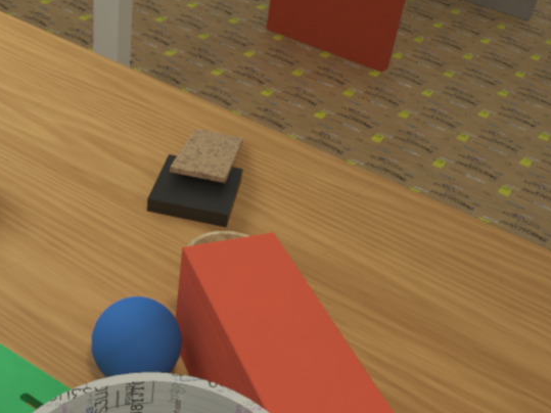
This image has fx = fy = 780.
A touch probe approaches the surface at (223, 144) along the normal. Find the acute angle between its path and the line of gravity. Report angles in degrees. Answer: 12 deg
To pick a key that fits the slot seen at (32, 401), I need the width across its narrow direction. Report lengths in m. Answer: 0.006 meters
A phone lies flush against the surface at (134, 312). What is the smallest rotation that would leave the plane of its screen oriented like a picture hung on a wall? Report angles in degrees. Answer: 83 deg
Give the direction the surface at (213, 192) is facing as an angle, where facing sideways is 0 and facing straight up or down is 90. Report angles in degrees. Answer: 90 deg
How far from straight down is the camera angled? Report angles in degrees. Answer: 54 deg
